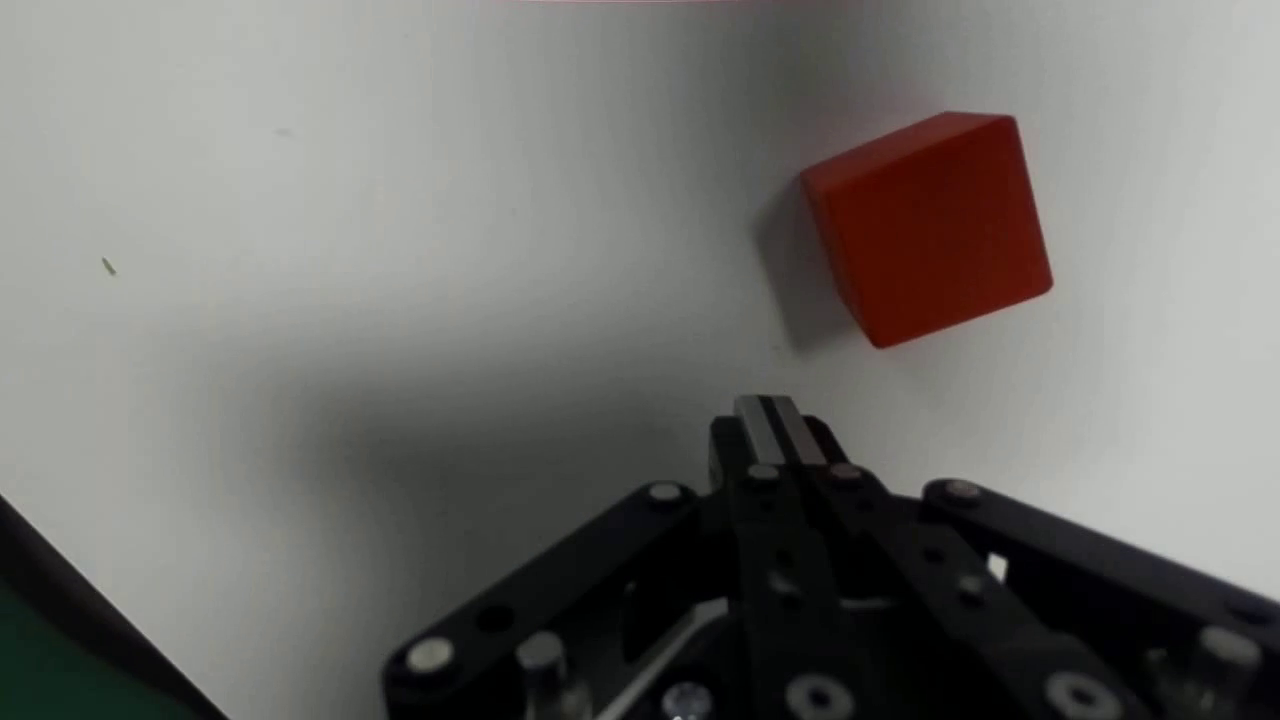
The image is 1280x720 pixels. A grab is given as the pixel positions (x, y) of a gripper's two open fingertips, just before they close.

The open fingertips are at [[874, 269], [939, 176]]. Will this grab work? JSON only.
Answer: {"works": false, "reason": "too_narrow"}

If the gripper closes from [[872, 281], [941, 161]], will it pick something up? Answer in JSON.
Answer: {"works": false, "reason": "too_narrow"}

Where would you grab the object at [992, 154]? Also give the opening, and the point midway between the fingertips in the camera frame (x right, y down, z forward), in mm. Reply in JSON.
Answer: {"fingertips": [[840, 343], [981, 86]], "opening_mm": 84, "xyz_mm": [84, -41, 209]}

